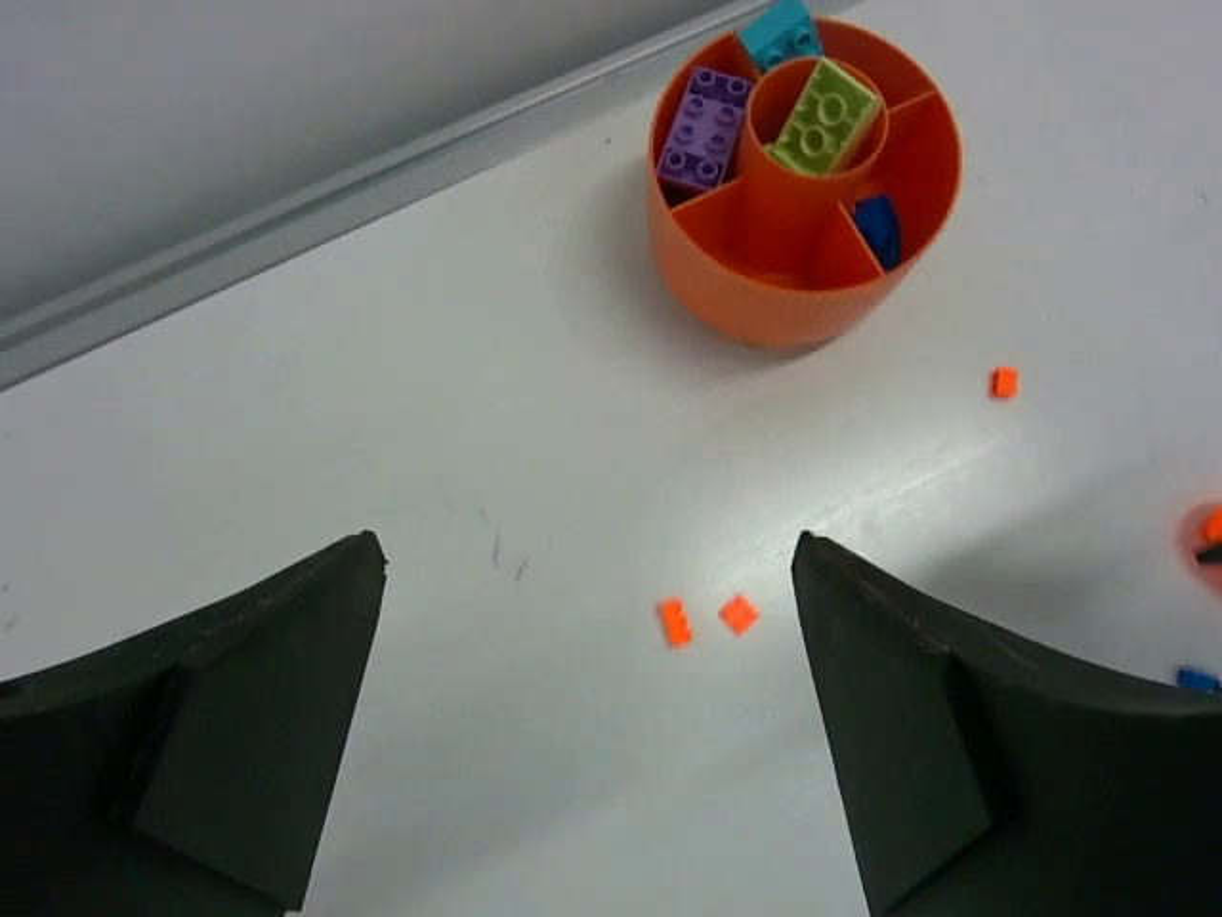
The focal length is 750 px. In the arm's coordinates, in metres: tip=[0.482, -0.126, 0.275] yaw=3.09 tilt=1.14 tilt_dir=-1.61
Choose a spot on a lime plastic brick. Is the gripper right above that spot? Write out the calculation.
Lime plastic brick: at (823, 119)
Going straight down, the gripper lands at: (618, 625)
Error right in the image ~ 0.098 m
Error up in the image ~ 0.217 m
Image right, in the arm's axes = (cos(yaw), sin(yaw)) = (cos(3.09), sin(3.09)) = (-0.999, 0.052)
Image up, in the arm's axes = (-sin(yaw), cos(yaw)) = (-0.052, -0.999)
Move = error right * image right + error up * image up = 0.098 * (-0.999, 0.052) + 0.217 * (-0.052, -0.999) = (-0.109, -0.212) m
Goal = tip + move = (0.482, -0.126) + (-0.109, -0.212) = (0.373, -0.338) m
Distance to move = sqrt((-0.109)**2 + (-0.212)**2) = 0.238 m
Lined up (within 0.02 m)? 0.238 >= 0.02, so no
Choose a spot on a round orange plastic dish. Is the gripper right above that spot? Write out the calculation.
Round orange plastic dish: at (764, 314)
Going straight down, the gripper lands at: (618, 625)
Error right in the image ~ 0.075 m
Error up in the image ~ 0.144 m
Image right, in the arm's axes = (cos(yaw), sin(yaw)) = (cos(3.09), sin(3.09)) = (-0.999, 0.052)
Image up, in the arm's axes = (-sin(yaw), cos(yaw)) = (-0.052, -0.999)
Move = error right * image right + error up * image up = 0.075 * (-0.999, 0.052) + 0.144 * (-0.052, -0.999) = (-0.082, -0.140) m
Goal = tip + move = (0.482, -0.126) + (-0.082, -0.140) = (0.400, -0.266) m
Distance to move = sqrt((-0.082)**2 + (-0.140)**2) = 0.162 m
Lined up (within 0.02 m)? 0.162 >= 0.02, so no
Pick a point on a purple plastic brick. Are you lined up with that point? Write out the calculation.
Purple plastic brick: at (703, 127)
Going straight down, the gripper lands at: (618, 625)
Error right in the image ~ 0.045 m
Error up in the image ~ 0.230 m
Image right, in the arm's axes = (cos(yaw), sin(yaw)) = (cos(3.09), sin(3.09)) = (-0.999, 0.052)
Image up, in the arm's axes = (-sin(yaw), cos(yaw)) = (-0.052, -0.999)
Move = error right * image right + error up * image up = 0.045 * (-0.999, 0.052) + 0.230 * (-0.052, -0.999) = (-0.057, -0.227) m
Goal = tip + move = (0.482, -0.126) + (-0.057, -0.227) = (0.425, -0.353) m
Distance to move = sqrt((-0.057)**2 + (-0.227)**2) = 0.234 m
Lined up (within 0.02 m)? 0.234 >= 0.02, so no
